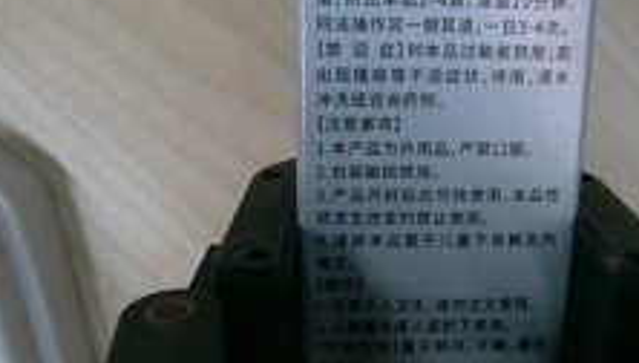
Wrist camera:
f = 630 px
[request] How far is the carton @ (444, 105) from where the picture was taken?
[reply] around 7.8 cm
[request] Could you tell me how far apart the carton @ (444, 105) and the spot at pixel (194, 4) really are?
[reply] around 9.3 cm
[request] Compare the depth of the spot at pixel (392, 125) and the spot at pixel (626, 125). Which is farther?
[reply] the spot at pixel (626, 125)
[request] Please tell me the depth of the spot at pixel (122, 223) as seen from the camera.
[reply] around 16.6 cm
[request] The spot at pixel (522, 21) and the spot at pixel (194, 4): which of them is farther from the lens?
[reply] the spot at pixel (194, 4)
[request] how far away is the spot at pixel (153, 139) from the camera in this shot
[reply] around 16.0 cm
